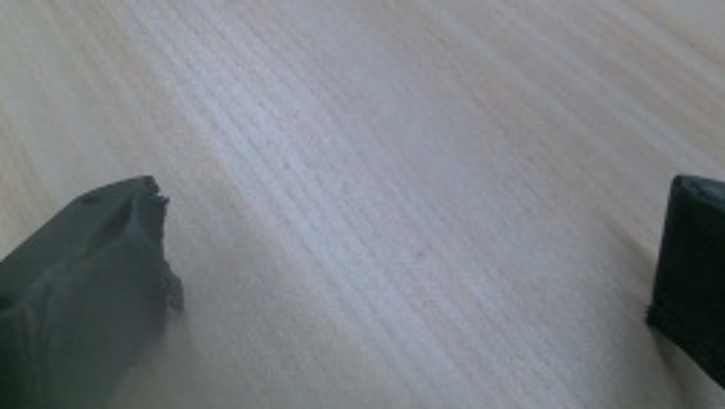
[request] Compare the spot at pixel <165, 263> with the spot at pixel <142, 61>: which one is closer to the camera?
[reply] The spot at pixel <165, 263> is in front.
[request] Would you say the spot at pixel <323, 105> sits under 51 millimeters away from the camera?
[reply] no
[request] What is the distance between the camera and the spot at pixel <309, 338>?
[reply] Close to 102 millimeters.
